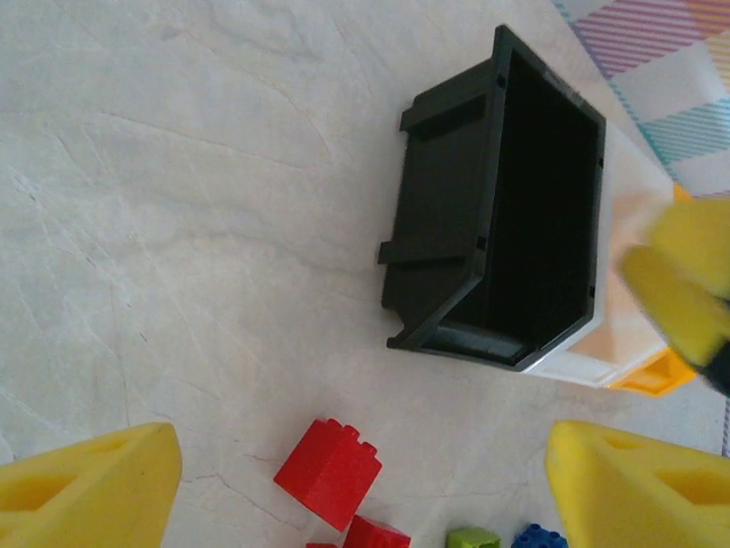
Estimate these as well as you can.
- the red lego span across: 0.04 m.
- the black bin span across: 0.13 m.
- the black bin max extent: 0.18 m.
